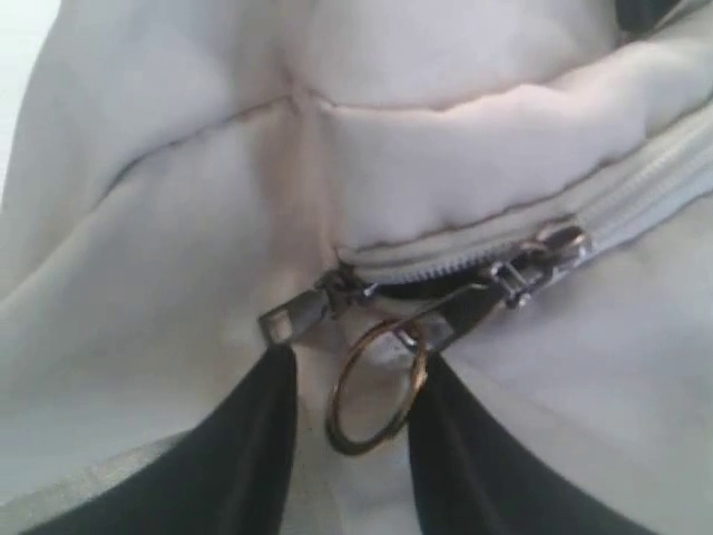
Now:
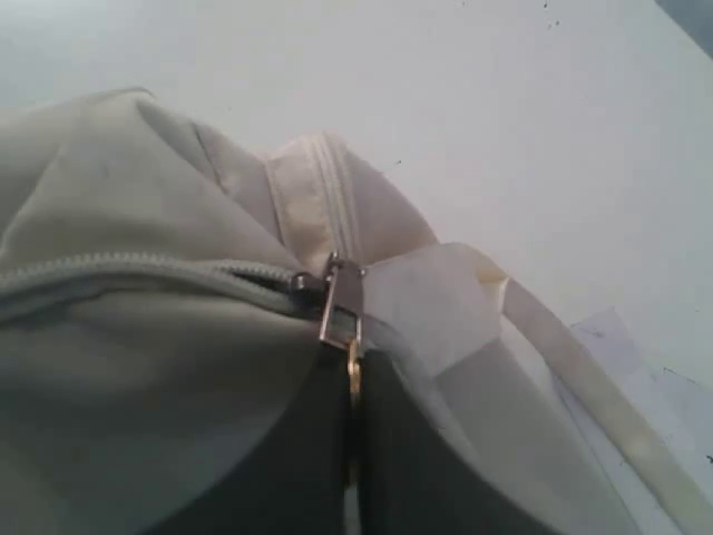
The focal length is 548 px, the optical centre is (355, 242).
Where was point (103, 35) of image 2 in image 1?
out of view
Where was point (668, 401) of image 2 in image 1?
out of view
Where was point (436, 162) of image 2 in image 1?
out of view
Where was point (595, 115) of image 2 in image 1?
out of view
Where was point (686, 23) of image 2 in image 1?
out of view
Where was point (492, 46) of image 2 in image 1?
out of view
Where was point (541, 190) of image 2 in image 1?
out of view
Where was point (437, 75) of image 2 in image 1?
out of view
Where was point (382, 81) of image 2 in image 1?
out of view
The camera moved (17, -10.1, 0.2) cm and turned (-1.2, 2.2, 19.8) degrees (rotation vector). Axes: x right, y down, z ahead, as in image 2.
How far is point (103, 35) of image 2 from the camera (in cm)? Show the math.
Same point in image 1: out of view, so can't triangulate
Estimated depth ≈ 36.0 cm
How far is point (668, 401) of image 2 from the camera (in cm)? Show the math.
Same point in image 1: out of view, so can't triangulate
Estimated depth ≈ 27.9 cm
